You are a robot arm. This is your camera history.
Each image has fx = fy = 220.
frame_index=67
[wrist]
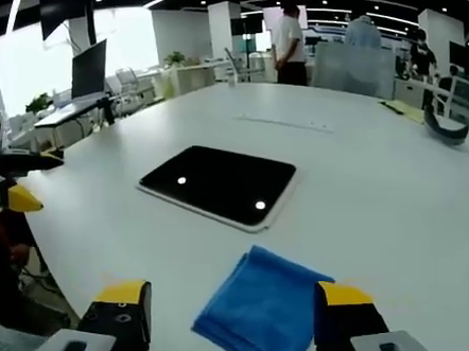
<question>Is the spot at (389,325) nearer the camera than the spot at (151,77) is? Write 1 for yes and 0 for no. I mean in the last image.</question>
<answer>1</answer>
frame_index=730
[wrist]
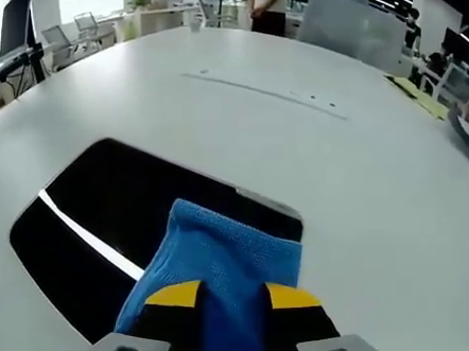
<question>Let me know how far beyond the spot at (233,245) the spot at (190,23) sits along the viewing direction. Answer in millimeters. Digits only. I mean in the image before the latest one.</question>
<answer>4943</answer>
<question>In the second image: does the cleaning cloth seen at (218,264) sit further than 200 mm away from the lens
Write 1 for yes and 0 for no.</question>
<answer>0</answer>
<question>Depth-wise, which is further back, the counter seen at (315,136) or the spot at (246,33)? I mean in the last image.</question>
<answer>spot at (246,33)</answer>
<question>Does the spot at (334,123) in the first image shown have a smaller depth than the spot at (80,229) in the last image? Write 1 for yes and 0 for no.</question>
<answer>0</answer>
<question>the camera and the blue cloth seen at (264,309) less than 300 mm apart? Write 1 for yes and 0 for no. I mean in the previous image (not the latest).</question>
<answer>1</answer>
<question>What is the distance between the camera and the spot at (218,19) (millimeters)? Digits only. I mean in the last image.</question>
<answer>2857</answer>
